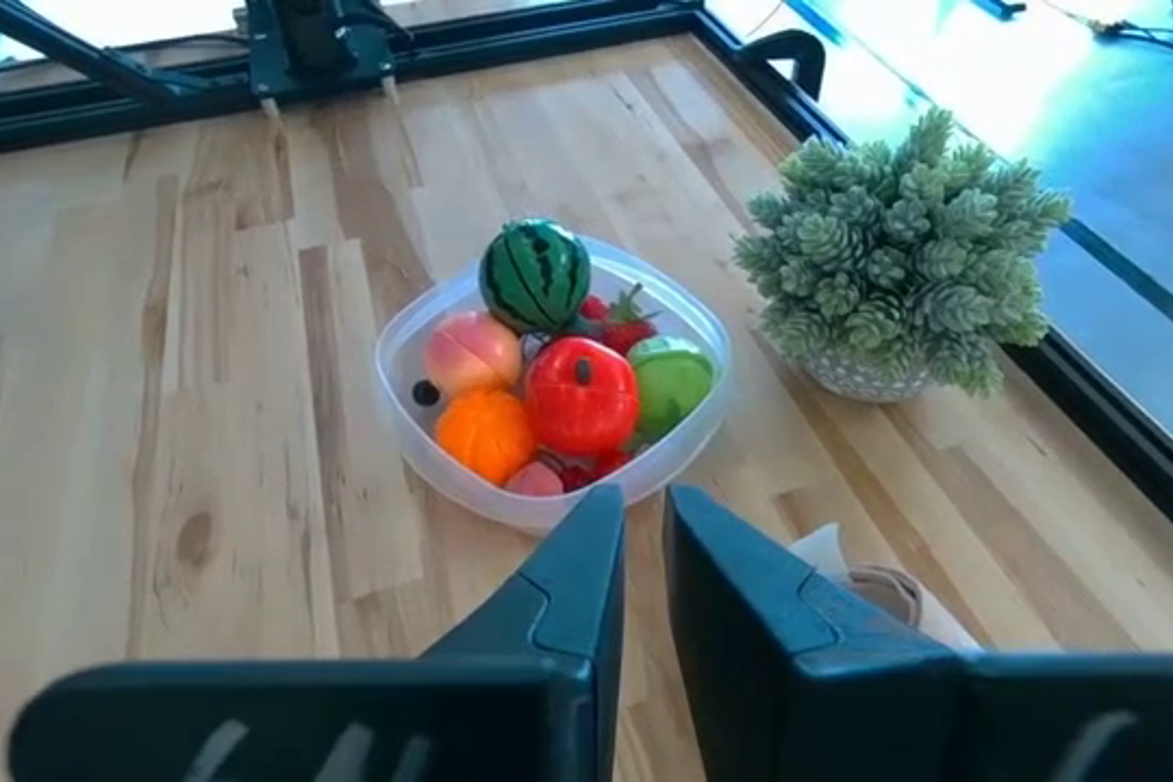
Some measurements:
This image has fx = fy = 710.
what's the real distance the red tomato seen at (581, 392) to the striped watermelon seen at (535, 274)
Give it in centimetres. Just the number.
7.6
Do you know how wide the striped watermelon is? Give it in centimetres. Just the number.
6.5
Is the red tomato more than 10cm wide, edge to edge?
No
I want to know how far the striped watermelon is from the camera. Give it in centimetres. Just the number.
39.7
